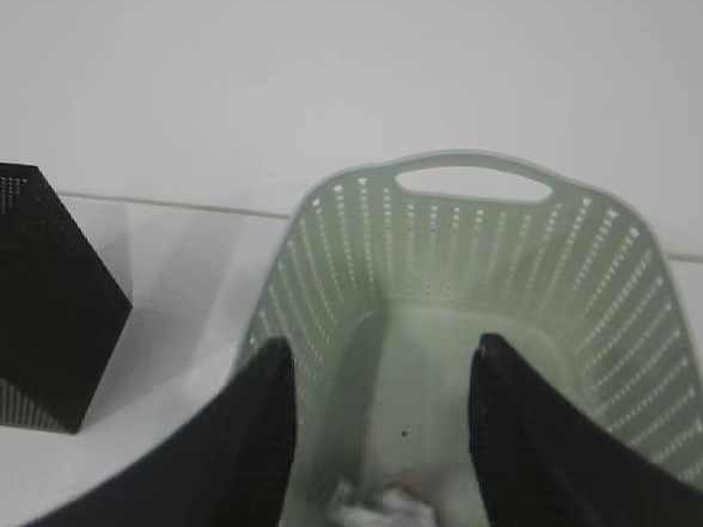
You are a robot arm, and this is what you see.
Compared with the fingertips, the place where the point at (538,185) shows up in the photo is higher.
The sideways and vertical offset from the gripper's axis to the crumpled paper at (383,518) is 0.1 inches to the right and 5.5 inches down.
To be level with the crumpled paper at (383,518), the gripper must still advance 3.0 inches.
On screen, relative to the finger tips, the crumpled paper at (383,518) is lower.
